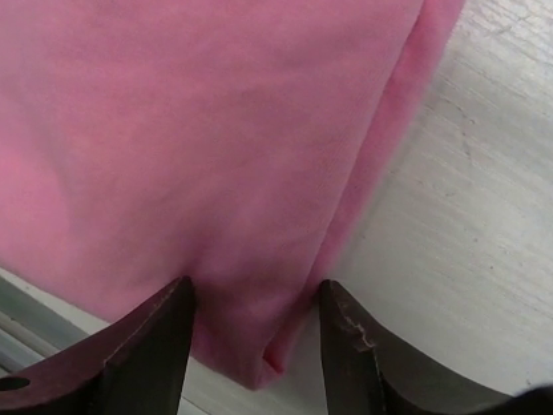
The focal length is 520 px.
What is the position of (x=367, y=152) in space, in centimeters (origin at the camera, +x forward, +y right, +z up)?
(13.2, 2.3, 1.4)

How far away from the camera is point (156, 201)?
0.445 feet

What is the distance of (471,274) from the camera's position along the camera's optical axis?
138mm

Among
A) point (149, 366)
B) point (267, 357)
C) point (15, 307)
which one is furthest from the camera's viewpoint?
point (15, 307)

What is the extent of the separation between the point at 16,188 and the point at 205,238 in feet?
0.19

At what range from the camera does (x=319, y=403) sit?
0.16 m

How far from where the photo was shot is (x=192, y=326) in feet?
0.49

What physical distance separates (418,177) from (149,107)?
0.07 m

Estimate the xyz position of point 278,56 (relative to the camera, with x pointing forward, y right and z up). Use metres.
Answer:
(0.121, 0.000, 0.034)

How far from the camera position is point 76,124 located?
133mm

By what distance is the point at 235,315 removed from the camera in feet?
0.48

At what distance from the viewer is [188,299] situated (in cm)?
14.1

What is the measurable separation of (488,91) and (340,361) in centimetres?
7.4

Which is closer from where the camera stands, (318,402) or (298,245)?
(298,245)

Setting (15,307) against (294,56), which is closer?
(294,56)

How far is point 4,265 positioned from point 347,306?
0.10 metres

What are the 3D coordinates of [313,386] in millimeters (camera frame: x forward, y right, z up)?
(159, 11, -56)

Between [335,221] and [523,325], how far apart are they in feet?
0.19

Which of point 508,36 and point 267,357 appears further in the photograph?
point 267,357

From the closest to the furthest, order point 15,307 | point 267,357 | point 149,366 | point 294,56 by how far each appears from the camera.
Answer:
point 149,366 → point 294,56 → point 267,357 → point 15,307

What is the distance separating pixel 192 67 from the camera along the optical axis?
0.13m

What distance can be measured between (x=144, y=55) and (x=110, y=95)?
0.01 metres

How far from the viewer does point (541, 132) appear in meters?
0.13
